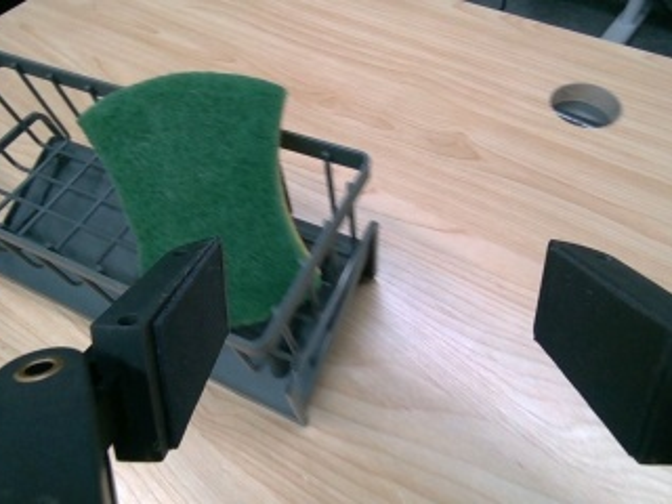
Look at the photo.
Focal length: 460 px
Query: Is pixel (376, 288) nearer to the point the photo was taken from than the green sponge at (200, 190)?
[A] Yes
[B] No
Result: [B]
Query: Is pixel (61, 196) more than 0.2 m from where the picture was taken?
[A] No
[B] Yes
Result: [B]
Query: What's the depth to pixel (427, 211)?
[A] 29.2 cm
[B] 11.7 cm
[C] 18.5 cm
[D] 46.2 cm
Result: [A]
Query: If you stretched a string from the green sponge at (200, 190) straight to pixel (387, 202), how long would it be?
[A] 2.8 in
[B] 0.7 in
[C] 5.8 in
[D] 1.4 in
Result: [C]
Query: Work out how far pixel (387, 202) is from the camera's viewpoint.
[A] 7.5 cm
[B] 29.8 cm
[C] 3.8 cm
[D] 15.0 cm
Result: [B]
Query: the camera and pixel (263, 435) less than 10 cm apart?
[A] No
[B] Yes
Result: [A]
